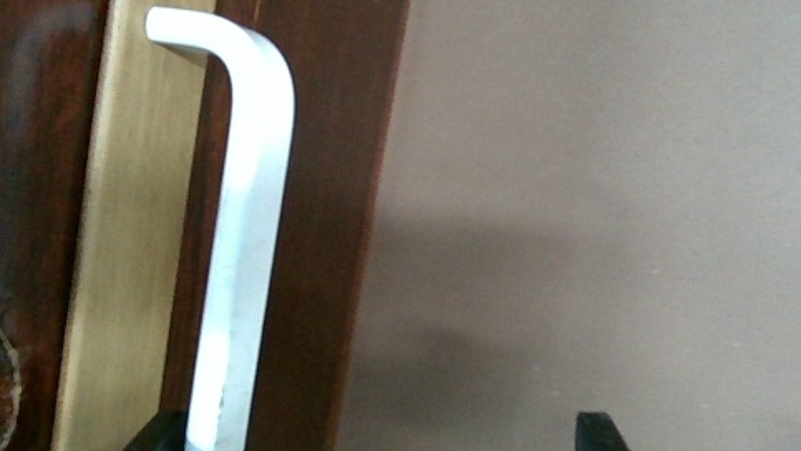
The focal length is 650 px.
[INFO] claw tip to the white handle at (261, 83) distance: 97 mm.
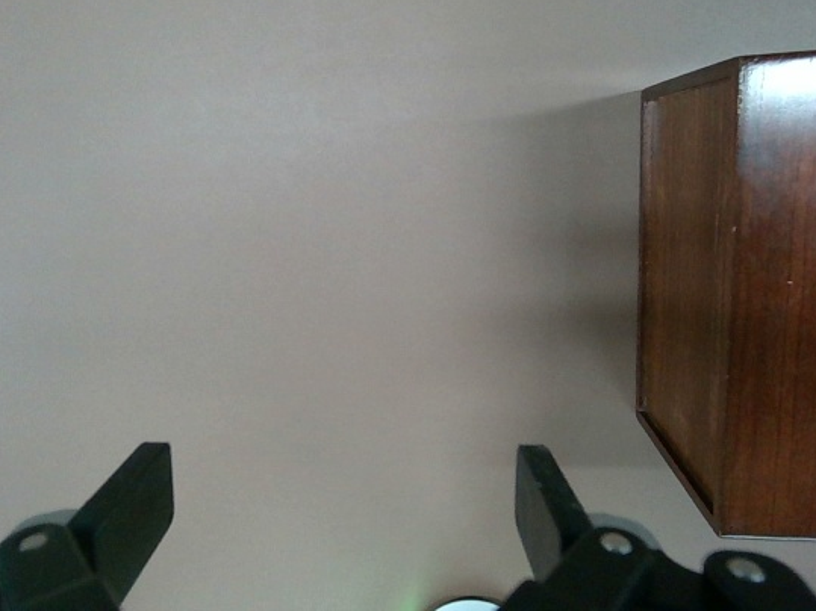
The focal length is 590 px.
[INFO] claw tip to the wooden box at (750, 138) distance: 363 mm.
